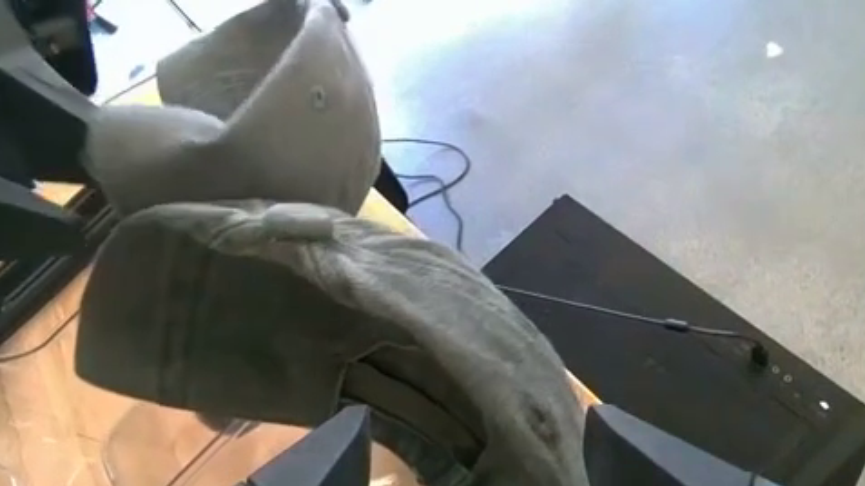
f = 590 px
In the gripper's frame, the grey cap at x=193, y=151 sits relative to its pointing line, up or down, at 0.044 m up.
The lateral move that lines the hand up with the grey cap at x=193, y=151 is 0.080 m to the left.
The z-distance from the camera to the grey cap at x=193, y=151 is 0.170 m.
